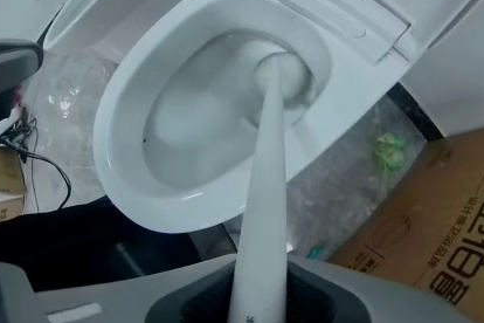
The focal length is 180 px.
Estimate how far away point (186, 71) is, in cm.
32.5
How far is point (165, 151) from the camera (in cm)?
35.3
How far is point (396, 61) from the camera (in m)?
0.199
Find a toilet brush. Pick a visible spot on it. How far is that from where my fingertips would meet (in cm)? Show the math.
Where the fingertips would meet: pixel (252, 249), depth: about 10.7 cm
Toilet brush: pixel (270, 153), depth: about 11.8 cm
Ahead = object depth - fingertip depth = 11.8 - 10.7 = 1.1 cm
Right of the fingertips: about 1.2 cm
Down from the fingertips: about -6.1 cm
Straight-line distance = sqrt(ahead^2 + right^2 + down^2) = sqrt(1.1^2 + 1.2^2 + (-6.1)^2) = 6.3 cm
